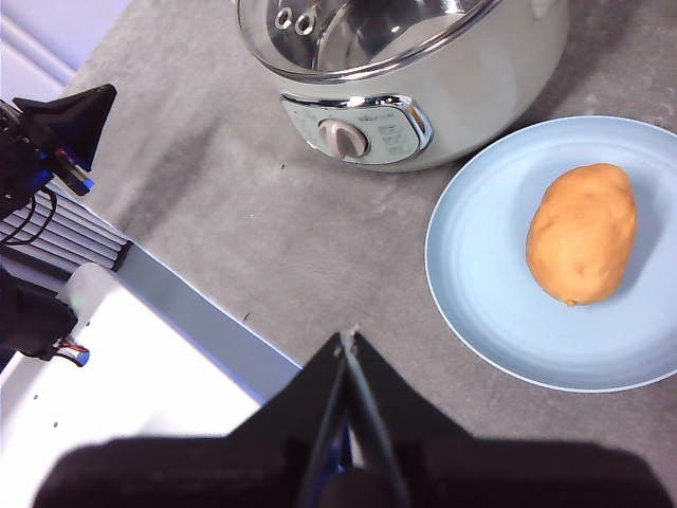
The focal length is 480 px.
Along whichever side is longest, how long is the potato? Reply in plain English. Approximately 92 millimetres.
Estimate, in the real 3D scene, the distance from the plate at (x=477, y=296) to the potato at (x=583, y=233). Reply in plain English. About 93 millimetres.
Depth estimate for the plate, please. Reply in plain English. Somewhere near 356 millimetres.
